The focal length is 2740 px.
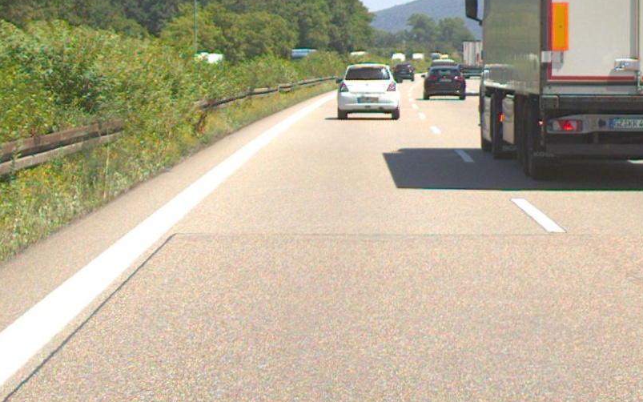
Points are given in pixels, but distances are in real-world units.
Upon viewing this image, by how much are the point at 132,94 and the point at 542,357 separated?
73.4 ft

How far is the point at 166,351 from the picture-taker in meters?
14.4

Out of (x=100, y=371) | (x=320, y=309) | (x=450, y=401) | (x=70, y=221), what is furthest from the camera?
(x=70, y=221)

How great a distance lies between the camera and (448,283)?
61.0ft

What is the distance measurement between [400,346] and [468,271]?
521 cm

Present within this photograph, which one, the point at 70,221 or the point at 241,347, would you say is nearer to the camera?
the point at 241,347

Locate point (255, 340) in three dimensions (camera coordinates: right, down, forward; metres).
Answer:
(-0.36, 0.75, 14.90)

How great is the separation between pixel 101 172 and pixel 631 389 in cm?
1724

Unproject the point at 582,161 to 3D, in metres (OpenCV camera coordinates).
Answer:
(3.26, -0.49, 34.18)

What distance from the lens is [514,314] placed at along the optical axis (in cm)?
1643

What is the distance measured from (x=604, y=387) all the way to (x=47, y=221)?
1170 cm

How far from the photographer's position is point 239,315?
16352 millimetres

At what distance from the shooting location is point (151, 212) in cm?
2724

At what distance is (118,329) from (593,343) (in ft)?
8.81

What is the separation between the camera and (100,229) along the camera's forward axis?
80.6 feet

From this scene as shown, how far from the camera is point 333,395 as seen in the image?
1257 cm

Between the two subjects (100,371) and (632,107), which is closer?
(100,371)

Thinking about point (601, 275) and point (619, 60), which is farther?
point (619, 60)

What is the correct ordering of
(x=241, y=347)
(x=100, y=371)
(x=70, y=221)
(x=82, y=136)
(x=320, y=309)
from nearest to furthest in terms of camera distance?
(x=100, y=371) → (x=241, y=347) → (x=320, y=309) → (x=70, y=221) → (x=82, y=136)

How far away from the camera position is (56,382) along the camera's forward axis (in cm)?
1295

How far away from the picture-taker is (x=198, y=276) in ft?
63.1

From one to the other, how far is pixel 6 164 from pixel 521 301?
9.09 m

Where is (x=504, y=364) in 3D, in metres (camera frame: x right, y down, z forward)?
(0.93, 0.82, 13.90)
